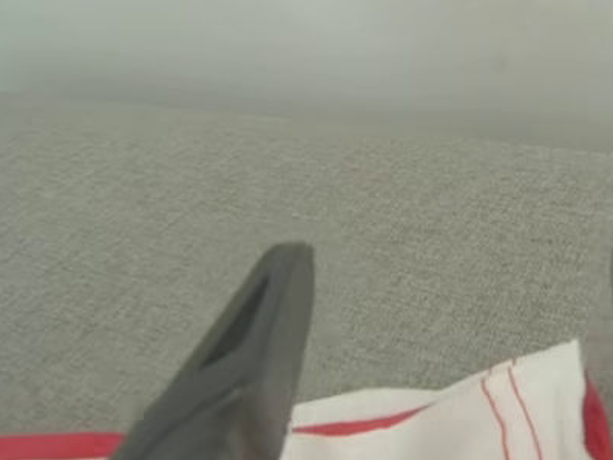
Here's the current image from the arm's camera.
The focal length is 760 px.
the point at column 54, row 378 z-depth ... 21 cm
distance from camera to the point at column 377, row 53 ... 41 cm
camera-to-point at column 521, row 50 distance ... 35 cm
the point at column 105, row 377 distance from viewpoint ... 20 cm
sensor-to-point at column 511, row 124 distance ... 39 cm
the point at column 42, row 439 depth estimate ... 19 cm
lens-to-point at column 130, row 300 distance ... 23 cm
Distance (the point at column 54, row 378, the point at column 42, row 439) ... 2 cm
